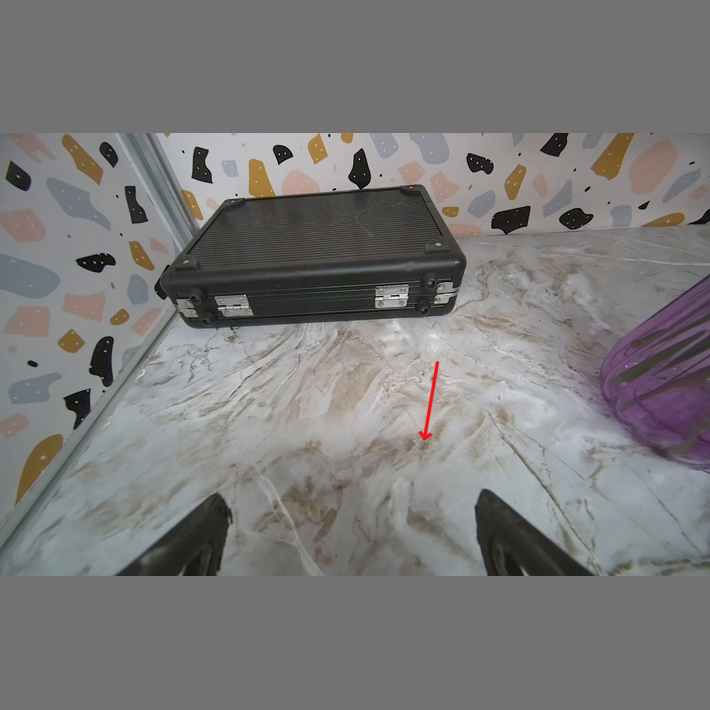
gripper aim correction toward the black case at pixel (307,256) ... Left 4 centimeters and up 7 centimeters.
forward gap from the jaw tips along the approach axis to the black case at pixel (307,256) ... 21 centimeters.
